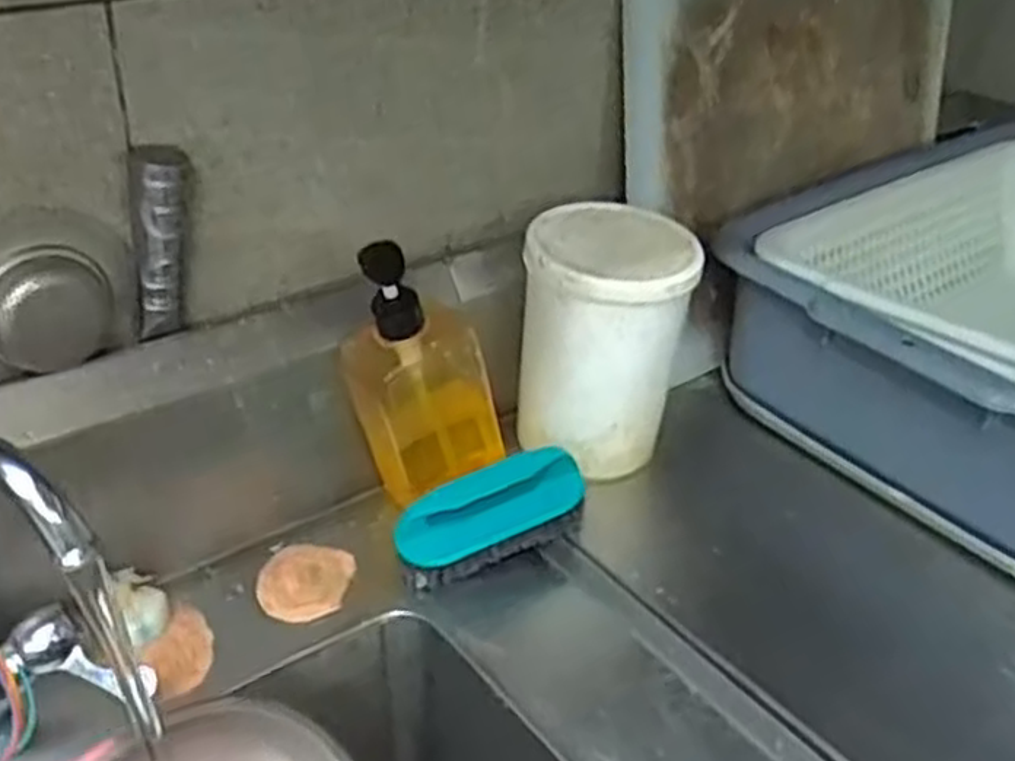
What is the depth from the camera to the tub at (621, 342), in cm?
68.9
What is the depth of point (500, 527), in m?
0.63
